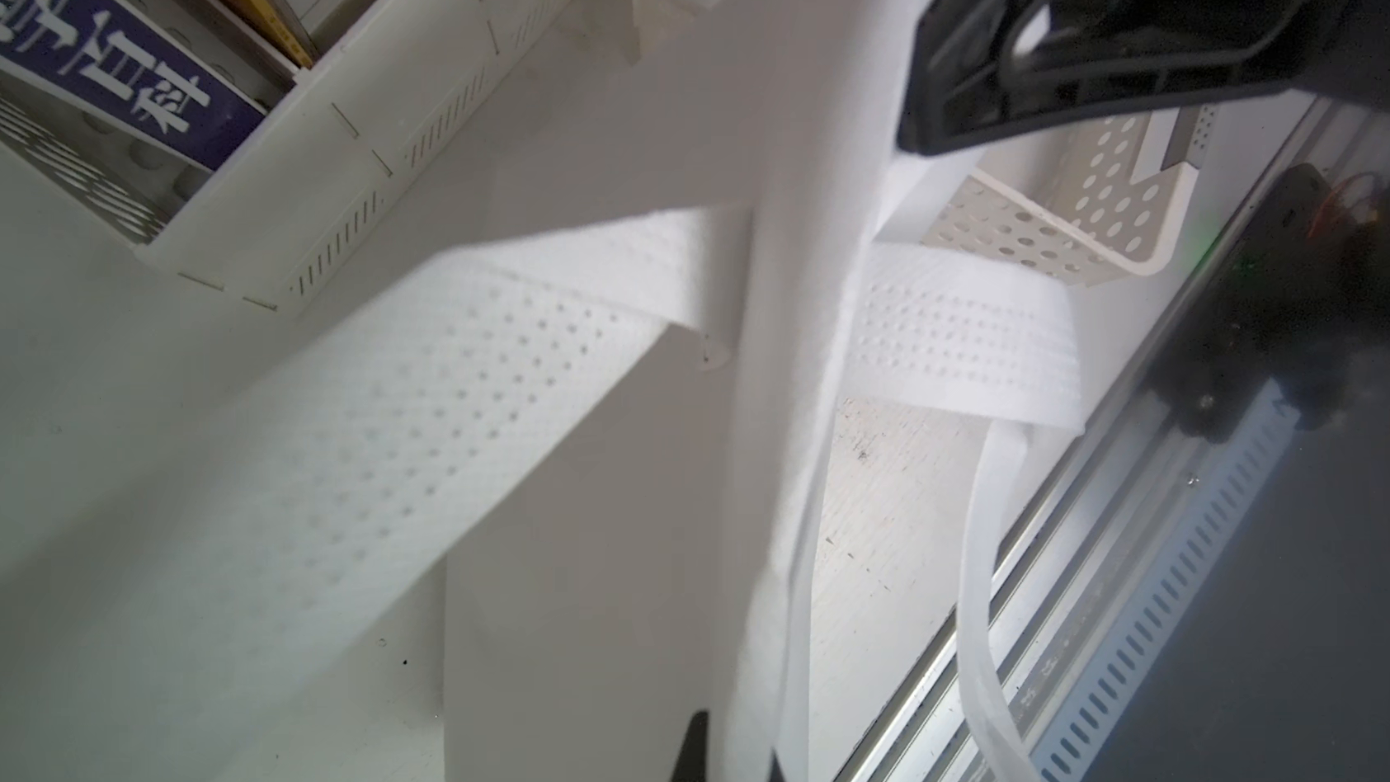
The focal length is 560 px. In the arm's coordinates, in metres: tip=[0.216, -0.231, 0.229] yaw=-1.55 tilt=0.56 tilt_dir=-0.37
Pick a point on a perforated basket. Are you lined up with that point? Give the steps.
Perforated basket: at (1076, 240)
Where the gripper would land: (636, 537)
Gap right in the image: about 0.209 m
Gap up in the image: about 0.141 m
Image right, in the arm's axes = (cos(yaw), sin(yaw)) = (cos(-1.55), sin(-1.55)) = (0.021, -1.000)
Image up, in the arm's axes = (-sin(yaw), cos(yaw)) = (1.000, 0.021)
Move = gap right * image right + gap up * image up = 0.209 * (0.021, -1.000) + 0.141 * (1.000, 0.021) = (0.145, -0.206) m
Goal = tip + move = (0.216, -0.231) + (0.145, -0.206) = (0.361, -0.437) m
Distance to move = sqrt(0.145^2 + (-0.206)^2) = 0.252 m
Lined up (within 0.02 m)? 0.252 >= 0.02, so no
